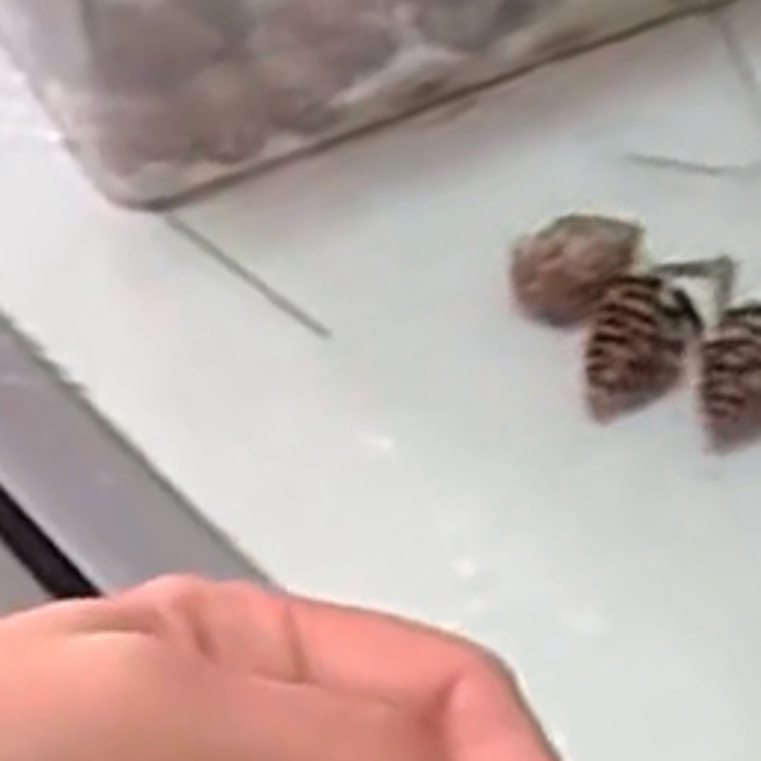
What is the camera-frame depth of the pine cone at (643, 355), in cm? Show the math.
Edge pixels: (635, 274), (635, 408)
Physical span across the line of sight ≈ 3.2 cm
Span in pixels = 408 - 274 = 134 px
Focal length ≈ 1740 px
Depth = focal length · physical span / span in pixels = 1740 · 3.2 / 134 = 41.6 cm
